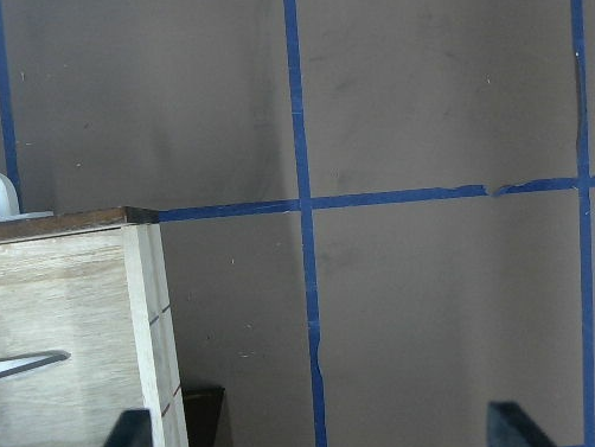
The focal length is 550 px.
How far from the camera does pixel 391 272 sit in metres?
0.479

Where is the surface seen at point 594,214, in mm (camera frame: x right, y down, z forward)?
(255, -8, 483)

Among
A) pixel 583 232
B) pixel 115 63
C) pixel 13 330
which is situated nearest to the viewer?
pixel 13 330

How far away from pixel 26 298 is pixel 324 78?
0.282m

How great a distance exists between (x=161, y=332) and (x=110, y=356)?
0.152 ft

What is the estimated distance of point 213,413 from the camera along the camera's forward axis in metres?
0.439

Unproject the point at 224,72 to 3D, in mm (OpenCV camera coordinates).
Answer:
(-61, -125, 455)

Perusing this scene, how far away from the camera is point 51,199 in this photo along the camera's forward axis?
459 mm

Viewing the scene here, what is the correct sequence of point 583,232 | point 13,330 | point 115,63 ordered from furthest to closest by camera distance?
point 583,232 > point 115,63 > point 13,330

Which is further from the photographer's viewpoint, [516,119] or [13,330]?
[516,119]

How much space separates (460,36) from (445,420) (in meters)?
0.332

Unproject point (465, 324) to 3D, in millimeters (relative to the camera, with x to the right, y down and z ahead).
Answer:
(146, 88, 487)

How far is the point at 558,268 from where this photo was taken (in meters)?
0.486

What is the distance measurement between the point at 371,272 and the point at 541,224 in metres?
0.151

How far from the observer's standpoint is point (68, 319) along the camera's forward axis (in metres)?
0.348

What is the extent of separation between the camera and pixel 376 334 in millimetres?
484

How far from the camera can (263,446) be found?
0.489m

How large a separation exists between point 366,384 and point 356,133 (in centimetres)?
21.9

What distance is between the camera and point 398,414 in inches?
19.39

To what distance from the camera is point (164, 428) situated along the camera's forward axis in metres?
0.310

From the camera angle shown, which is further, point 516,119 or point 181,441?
point 516,119

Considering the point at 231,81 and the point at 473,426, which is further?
the point at 473,426

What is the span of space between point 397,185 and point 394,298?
0.320ft
